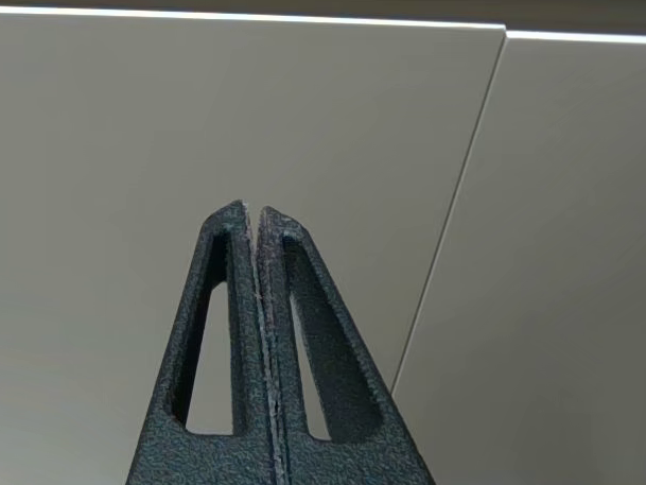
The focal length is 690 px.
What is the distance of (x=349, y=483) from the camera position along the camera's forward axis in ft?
0.252

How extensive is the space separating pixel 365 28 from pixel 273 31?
38mm

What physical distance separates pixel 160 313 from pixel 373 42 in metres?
0.231

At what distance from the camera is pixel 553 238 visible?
0.380 m

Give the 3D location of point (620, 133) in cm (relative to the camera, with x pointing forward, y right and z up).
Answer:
(33.1, 12.8, 4.8)

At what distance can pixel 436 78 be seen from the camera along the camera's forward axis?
0.310 m

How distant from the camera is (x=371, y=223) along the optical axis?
37.6cm

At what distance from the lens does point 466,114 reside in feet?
1.063

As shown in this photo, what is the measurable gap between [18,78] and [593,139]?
26.6 cm

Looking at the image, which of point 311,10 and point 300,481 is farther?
point 311,10

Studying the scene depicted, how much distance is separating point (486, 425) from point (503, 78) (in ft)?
0.976

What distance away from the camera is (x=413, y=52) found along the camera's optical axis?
0.302 m

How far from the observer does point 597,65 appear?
306 millimetres

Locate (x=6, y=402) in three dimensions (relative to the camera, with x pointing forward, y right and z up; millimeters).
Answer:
(546, -268, -137)

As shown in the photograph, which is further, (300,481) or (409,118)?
(409,118)

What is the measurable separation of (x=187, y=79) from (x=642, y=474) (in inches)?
18.29

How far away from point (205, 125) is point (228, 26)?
0.055 metres

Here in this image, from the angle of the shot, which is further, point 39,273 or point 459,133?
point 39,273

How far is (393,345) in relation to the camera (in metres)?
0.456

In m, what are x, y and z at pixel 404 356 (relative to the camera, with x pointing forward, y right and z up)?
(0.465, 0.051, -0.074)

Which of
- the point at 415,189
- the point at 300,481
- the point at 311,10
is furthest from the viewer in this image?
the point at 415,189

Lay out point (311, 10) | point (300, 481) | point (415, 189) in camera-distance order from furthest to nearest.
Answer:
point (415, 189) > point (311, 10) > point (300, 481)

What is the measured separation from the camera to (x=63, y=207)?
0.372 meters
